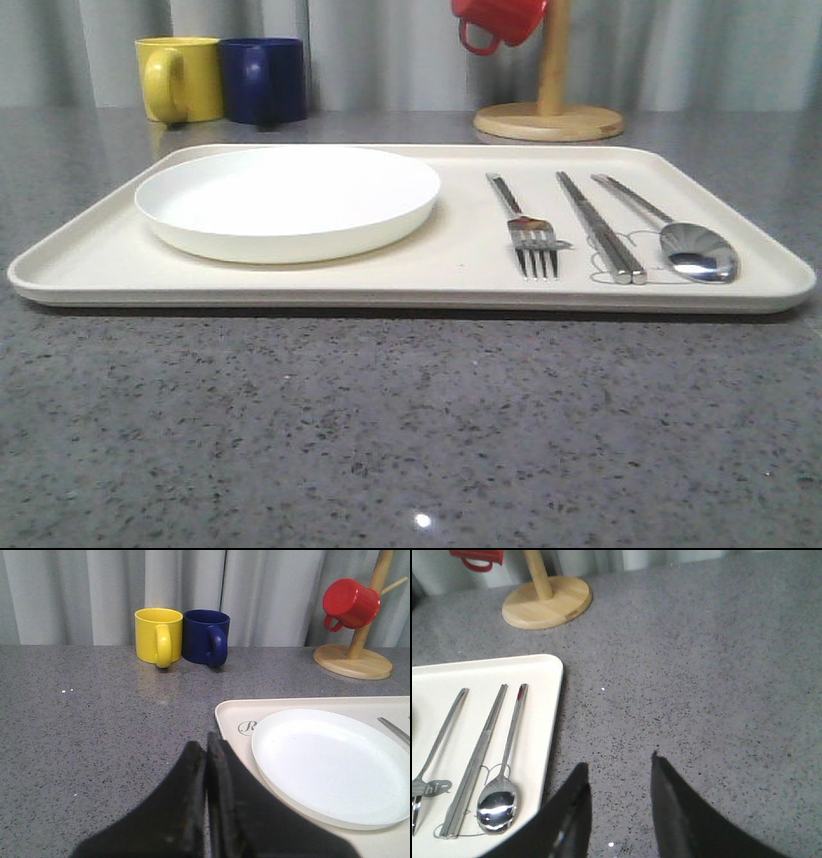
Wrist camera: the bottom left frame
(1) Tell me the distance from the camera to the plate located at column 326, row 765.
Solution: around 37.2cm
(2) Tell me the distance from the camera to the point at column 366, row 634.
Solution: around 61.1cm
(3) Tell me the distance from the camera to the point at column 361, row 787.
Solution: around 34.4cm
